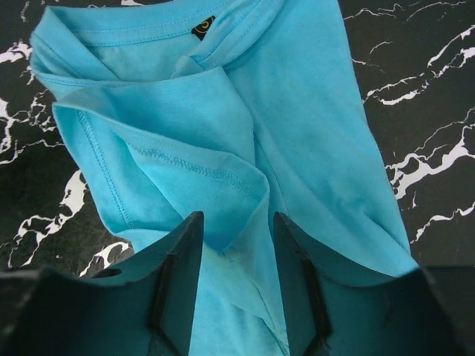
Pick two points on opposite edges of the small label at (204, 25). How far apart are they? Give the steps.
Physical size ~ 1.6 cm
Endpoints: (196, 35), (213, 16)
Size in pixels = sqrt((213 - 196)**2 + (35 - 16)**2) = 25 px
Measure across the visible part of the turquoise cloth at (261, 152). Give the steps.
Physical size ~ 17.8 cm
Endpoints: (95, 202), (365, 121)
Size in pixels = sqrt((365 - 95)**2 + (202 - 121)**2) = 282 px
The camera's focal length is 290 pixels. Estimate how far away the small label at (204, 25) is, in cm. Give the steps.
Distance = focal length * physical size / size in pixels = 290 * 1.6 / 25 = 18.6 cm
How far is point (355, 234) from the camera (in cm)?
18.3
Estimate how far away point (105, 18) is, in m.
0.186
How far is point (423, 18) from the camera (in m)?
0.195
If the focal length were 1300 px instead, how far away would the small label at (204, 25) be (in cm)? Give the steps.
Distance = focal length * physical size / size in pixels = 1300 * 1.6 / 25 = 83.2 cm
